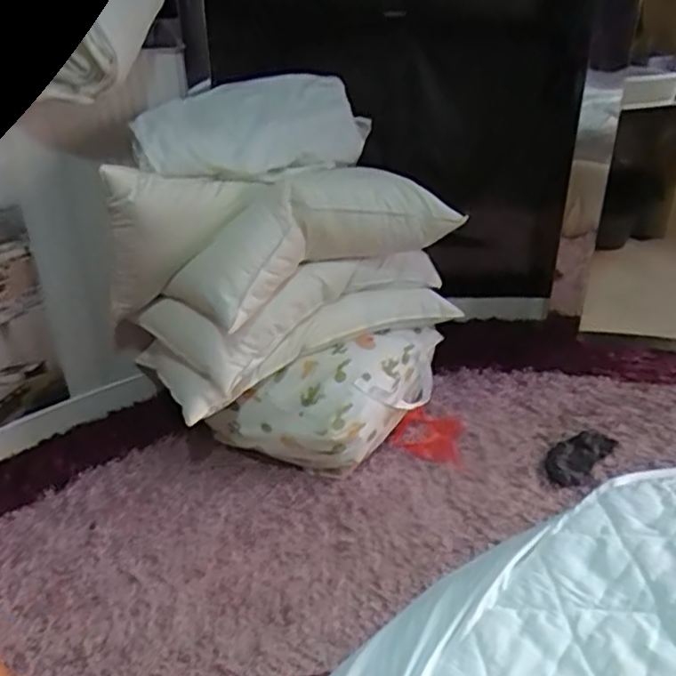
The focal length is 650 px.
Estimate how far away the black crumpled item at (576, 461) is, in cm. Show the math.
Endpoints: (599, 432), (551, 482)
True size ≈ 17.4 cm
Size in pixels = √((599 - 551)² + (482 - 432)²) = 69 px
Distance = focal length × true size / size in pixels = 650 × 17.4 / 69 = 163.9 cm
